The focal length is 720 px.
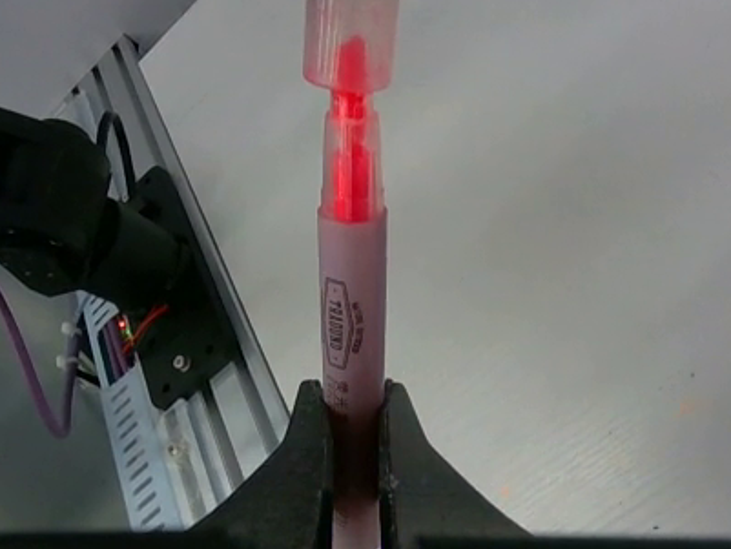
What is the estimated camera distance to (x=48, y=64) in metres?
0.689

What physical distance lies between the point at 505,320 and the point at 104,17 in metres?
0.531

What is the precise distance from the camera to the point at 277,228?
18.31 inches

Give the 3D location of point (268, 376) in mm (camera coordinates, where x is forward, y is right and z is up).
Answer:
(419, -57, -60)

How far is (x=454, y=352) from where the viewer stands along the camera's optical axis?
0.357m

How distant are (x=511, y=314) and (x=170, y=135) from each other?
0.352 metres

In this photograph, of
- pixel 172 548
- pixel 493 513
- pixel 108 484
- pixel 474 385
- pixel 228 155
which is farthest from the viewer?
pixel 228 155

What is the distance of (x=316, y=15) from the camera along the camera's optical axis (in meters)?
0.093

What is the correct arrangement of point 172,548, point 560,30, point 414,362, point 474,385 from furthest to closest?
1. point 560,30
2. point 414,362
3. point 474,385
4. point 172,548

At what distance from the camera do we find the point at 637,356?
306 millimetres

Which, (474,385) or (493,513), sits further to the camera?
(474,385)

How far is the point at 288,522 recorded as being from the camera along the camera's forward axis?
0.080m

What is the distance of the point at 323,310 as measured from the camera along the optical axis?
0.116 metres

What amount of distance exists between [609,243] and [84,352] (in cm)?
38.6

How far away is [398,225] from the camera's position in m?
0.410

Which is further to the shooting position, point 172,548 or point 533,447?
point 533,447

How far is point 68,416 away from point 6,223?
7.28 inches

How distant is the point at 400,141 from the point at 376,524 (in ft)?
1.088

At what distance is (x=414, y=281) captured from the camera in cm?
38.8

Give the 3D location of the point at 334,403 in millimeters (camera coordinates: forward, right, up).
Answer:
(124, -5, -23)

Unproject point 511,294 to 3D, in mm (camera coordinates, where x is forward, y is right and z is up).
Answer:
(352, 72, -10)

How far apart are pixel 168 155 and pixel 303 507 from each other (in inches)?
20.51
